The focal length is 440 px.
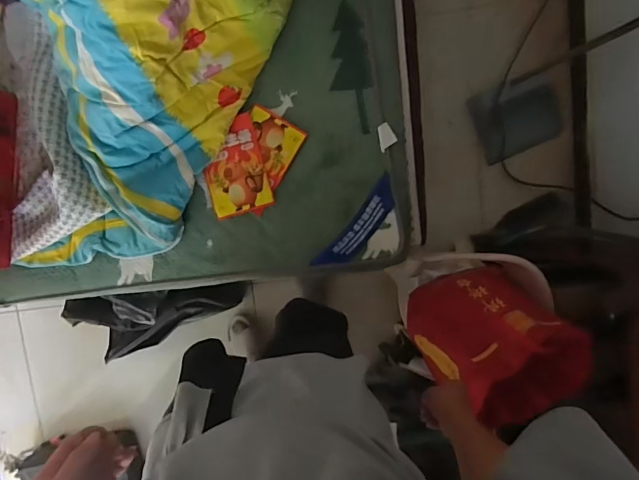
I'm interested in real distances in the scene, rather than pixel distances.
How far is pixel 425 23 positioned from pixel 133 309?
1247 mm

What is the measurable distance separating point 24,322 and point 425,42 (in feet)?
5.39

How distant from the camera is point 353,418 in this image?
56.0 cm

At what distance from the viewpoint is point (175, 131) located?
939 millimetres

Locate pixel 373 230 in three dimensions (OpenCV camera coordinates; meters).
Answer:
(0.126, -0.022, 1.017)

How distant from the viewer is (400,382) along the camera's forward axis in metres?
1.29

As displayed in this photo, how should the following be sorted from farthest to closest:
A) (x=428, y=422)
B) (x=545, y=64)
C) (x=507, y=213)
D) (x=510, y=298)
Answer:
(x=507, y=213) > (x=545, y=64) > (x=510, y=298) > (x=428, y=422)

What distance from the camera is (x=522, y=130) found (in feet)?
4.50

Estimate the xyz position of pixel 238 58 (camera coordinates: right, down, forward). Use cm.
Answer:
(-17.2, -38.4, 93.0)

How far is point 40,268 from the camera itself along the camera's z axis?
3.399 feet

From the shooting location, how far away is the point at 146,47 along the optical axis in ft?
2.55

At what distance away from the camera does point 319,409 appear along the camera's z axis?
55.3cm

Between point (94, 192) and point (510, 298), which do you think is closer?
point (94, 192)

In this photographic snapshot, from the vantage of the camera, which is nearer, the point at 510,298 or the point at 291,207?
the point at 291,207

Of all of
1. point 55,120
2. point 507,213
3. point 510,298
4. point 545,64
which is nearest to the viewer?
point 55,120

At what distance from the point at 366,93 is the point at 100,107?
0.55m

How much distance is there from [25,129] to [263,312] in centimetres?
85.9

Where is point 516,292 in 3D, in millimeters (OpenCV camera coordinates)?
(521, 138, 1161)

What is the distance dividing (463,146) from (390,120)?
0.55 meters

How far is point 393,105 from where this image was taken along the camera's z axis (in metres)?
1.01

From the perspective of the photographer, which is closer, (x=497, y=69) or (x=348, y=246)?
(x=348, y=246)

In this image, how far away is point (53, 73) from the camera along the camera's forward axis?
899 mm

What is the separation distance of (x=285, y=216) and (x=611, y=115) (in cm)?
101.8
